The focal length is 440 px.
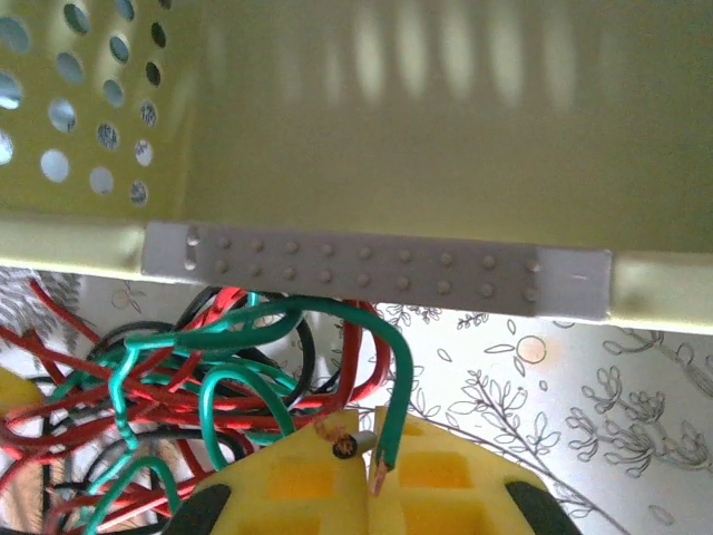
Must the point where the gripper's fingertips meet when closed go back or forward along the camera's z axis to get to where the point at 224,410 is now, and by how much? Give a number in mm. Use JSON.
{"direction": "forward", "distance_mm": 49}

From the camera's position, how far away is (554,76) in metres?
0.143

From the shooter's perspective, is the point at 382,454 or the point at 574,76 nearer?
the point at 382,454

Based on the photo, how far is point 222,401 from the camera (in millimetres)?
142

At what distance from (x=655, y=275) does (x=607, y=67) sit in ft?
0.354

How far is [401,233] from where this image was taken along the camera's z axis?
5.94 inches

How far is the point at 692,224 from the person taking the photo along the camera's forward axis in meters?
0.130

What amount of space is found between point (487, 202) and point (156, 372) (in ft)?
0.422

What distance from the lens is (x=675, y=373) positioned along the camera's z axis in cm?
13.0

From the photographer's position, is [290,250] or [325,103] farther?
[325,103]

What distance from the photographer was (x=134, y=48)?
0.485ft

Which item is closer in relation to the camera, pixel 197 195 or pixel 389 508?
pixel 389 508

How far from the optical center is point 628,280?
63mm

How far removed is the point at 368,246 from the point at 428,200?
0.085m

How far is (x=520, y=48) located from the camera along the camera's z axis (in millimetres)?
146

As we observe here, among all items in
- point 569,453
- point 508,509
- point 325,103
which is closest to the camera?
point 508,509

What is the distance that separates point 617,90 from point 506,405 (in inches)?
4.21

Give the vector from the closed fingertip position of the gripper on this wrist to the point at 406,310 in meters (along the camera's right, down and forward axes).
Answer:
(0.015, -0.021, 0.057)

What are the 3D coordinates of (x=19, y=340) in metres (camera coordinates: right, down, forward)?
(-0.144, 0.031, 0.182)

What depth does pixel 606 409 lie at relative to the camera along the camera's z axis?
133mm

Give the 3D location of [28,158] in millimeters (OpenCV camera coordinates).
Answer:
(-89, -29, 116)

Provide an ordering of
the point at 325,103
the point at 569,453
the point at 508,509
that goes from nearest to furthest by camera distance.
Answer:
the point at 508,509 → the point at 569,453 → the point at 325,103

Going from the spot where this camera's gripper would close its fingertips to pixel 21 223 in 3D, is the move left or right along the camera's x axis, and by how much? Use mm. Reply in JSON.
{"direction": "left", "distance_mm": 70}

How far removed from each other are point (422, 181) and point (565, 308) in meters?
0.095

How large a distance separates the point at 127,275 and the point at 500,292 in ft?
0.219

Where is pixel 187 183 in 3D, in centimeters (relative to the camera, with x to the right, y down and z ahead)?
(-6.8, -3.3, 17.1)

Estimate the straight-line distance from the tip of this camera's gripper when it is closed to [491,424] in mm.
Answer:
65
